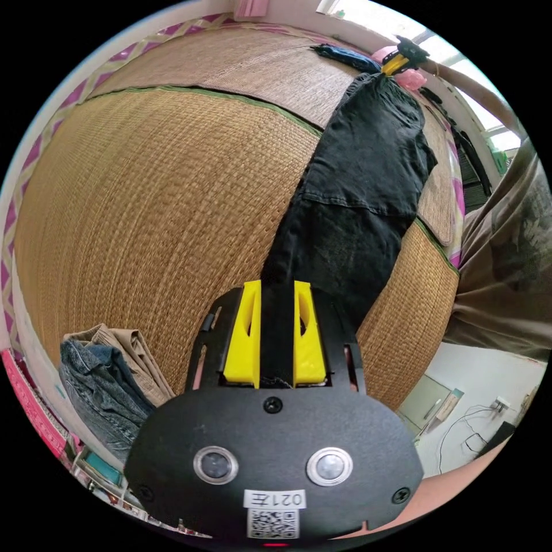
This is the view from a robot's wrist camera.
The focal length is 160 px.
[request] camera to the black jeans seen at x=356, y=190 distance pls
Roughly is fine. Reply in plain English.
[reply] It's about 22 cm away.
[request] camera to the point at x=384, y=250 distance pls
Roughly is fine. Reply in plain English.
[reply] It's about 24 cm away.
[request] camera to the point at x=150, y=333 distance pls
Roughly is fine. Reply in plain English.
[reply] It's about 19 cm away.
[request] camera to the woven straw mat seen at x=149, y=218 distance pls
Roughly is fine. Reply in plain English.
[reply] It's about 18 cm away.
[request] camera to the point at x=245, y=203 distance pls
Roughly is fine. Reply in plain English.
[reply] It's about 20 cm away.
[request] camera to the point at x=353, y=269 distance pls
Roughly is fine. Reply in plain English.
[reply] It's about 23 cm away.
[request] Which sits closer to the camera, the point at x=209, y=409 or the point at x=315, y=232, in this frame? Reply in plain English.
[reply] The point at x=209, y=409 is in front.
